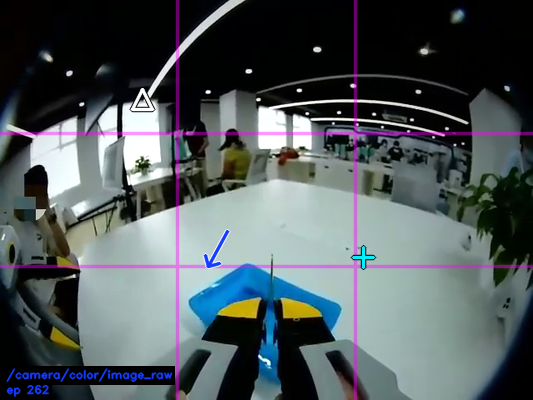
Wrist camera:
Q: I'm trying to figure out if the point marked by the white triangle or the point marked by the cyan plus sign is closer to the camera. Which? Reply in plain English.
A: The point marked by the cyan plus sign.
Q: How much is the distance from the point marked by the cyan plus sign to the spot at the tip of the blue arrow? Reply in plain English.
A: Somewhere around 0.353m.
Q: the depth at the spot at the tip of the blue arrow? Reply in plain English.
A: That's 0.356m.
